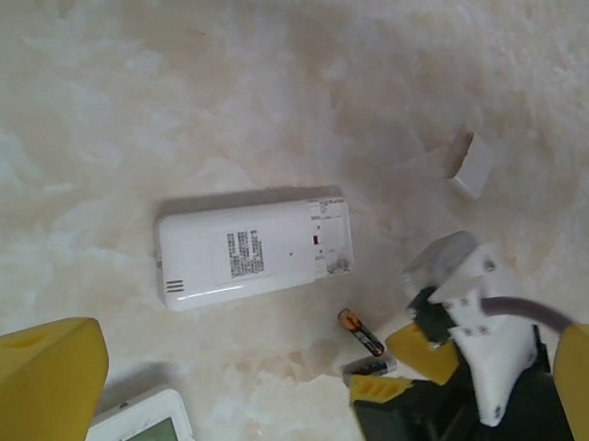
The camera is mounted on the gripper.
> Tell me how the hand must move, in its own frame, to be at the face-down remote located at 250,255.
4.7 centimetres to the left, 9.6 centimetres down and 16.2 centimetres forward
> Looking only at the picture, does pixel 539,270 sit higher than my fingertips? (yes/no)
yes
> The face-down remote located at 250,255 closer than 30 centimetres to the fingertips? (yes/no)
yes
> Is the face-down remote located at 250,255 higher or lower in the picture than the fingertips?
higher
